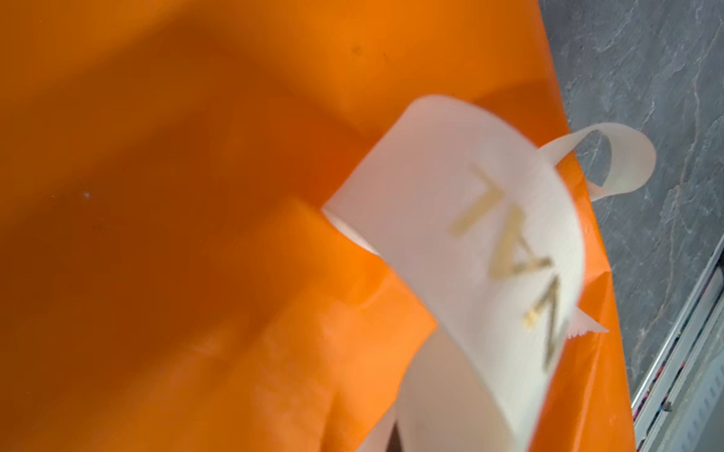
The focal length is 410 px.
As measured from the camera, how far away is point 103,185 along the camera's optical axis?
90mm

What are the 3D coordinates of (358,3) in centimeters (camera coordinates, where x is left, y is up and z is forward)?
(0.0, 5.2, 10.1)

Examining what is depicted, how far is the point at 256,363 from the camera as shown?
12.0cm

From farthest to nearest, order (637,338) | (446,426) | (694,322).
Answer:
1. (694,322)
2. (637,338)
3. (446,426)

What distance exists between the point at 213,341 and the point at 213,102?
56 millimetres

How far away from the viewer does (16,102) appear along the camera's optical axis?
0.258 feet

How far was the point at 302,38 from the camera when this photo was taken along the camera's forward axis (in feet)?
0.32

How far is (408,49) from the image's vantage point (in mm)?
112

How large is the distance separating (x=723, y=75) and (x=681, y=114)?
5.7cm

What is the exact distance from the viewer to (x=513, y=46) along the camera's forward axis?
137 millimetres

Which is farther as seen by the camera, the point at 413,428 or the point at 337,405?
the point at 337,405

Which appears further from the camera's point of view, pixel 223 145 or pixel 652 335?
pixel 652 335

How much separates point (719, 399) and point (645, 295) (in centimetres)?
19.5

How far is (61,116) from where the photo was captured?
0.08 m

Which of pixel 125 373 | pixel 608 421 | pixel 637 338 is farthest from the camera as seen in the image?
pixel 637 338

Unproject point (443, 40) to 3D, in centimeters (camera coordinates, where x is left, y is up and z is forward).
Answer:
(-2.5, 5.2, 11.9)

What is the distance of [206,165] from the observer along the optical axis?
0.10m

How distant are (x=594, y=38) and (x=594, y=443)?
181mm

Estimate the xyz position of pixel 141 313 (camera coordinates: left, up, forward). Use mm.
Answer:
(49, -18, 101)

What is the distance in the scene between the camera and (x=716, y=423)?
0.36 m

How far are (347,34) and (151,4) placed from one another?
0.136 feet

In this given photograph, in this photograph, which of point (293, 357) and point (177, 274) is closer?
point (177, 274)

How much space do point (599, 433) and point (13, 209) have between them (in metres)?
0.21
